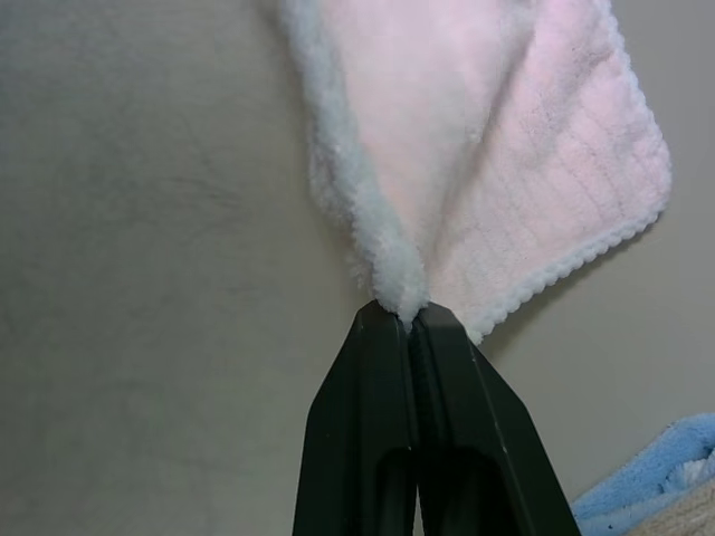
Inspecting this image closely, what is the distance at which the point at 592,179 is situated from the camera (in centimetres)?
15.3

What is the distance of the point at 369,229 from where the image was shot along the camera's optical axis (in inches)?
3.47

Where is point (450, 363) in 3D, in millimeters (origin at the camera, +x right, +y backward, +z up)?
(15, -69, -15)

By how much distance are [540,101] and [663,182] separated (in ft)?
0.219

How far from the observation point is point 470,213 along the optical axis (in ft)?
0.411

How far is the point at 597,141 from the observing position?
0.155 meters

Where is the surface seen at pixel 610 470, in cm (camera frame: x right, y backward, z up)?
(11.4, -19.1, -8.9)

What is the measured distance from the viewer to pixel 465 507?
2.39 inches

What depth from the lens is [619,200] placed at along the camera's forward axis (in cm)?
15.8

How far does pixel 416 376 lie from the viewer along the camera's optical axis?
7.1cm

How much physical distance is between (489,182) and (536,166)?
0.078 feet

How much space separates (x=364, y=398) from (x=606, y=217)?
0.132 m

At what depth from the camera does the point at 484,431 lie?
0.060 meters

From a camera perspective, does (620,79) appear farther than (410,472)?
Yes

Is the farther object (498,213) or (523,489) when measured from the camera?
(498,213)

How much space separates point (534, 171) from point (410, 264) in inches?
3.13

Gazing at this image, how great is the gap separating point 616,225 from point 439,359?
124mm

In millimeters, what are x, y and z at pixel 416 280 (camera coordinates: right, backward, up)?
(12, -84, -2)

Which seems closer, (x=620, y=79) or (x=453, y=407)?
(x=453, y=407)

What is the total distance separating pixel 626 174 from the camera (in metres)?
0.160

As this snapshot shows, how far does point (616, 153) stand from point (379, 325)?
0.132 meters
